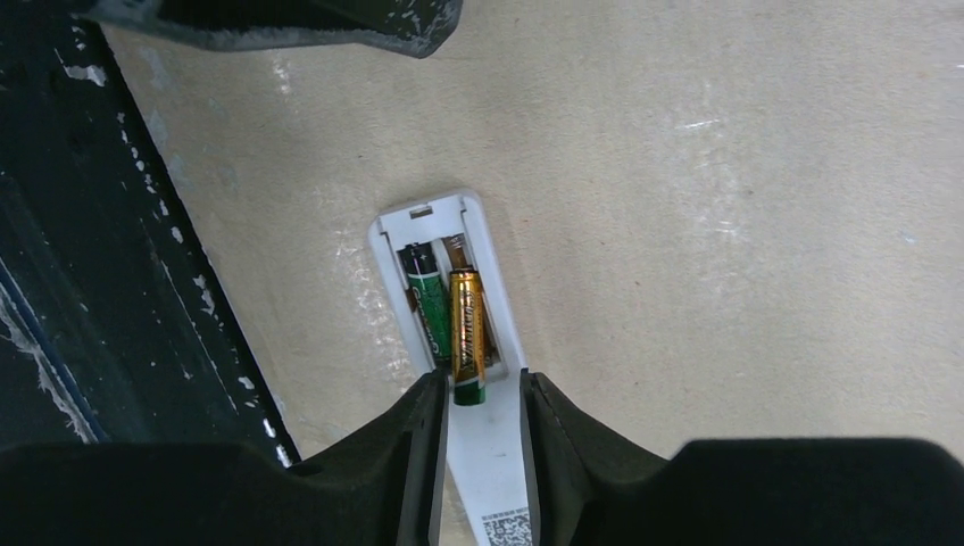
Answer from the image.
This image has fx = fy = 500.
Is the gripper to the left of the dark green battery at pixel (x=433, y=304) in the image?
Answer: no
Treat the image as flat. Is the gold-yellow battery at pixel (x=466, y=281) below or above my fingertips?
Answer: above
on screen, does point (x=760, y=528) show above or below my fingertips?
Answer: below
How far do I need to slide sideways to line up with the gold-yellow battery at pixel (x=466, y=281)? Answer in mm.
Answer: left 6 mm
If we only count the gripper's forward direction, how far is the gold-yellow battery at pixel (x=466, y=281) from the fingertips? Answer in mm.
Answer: 21 mm
